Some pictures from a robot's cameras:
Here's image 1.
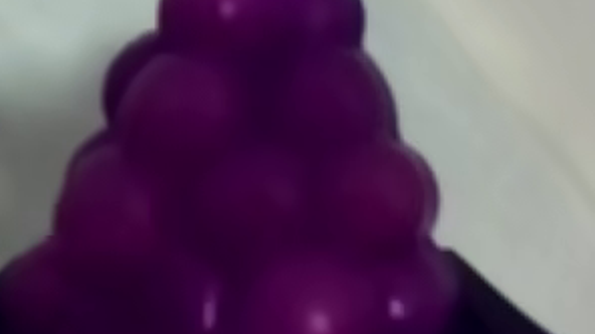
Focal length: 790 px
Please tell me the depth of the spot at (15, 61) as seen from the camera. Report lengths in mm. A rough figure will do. 366
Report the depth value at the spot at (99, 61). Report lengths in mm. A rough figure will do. 382
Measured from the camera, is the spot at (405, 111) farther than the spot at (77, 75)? Yes.
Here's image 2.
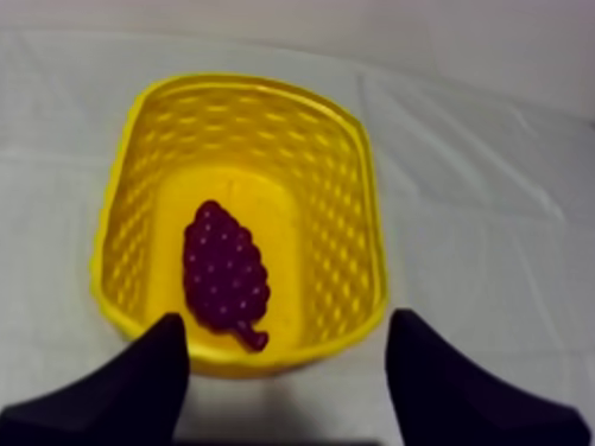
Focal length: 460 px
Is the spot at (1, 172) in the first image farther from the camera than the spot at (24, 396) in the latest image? Yes.
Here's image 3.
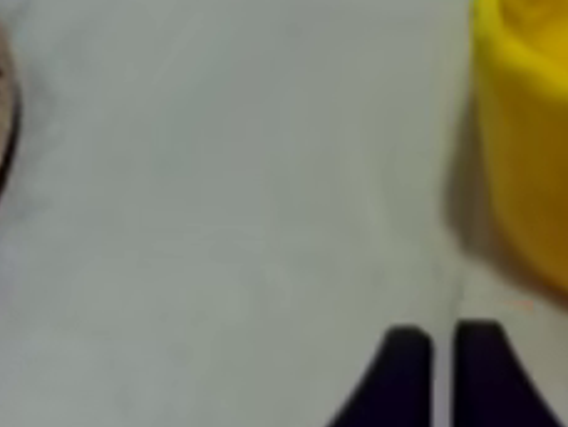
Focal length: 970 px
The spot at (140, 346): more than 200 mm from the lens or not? Yes.
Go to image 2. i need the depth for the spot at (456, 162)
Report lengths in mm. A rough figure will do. 506
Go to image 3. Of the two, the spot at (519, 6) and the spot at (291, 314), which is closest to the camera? spot at (291, 314)
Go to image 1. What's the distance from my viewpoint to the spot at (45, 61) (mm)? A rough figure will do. 372
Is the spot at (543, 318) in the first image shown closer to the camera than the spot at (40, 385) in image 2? No.
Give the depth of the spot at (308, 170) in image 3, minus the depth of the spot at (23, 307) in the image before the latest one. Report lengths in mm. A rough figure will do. 83
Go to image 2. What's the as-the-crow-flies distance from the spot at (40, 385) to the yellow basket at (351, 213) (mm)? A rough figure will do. 268
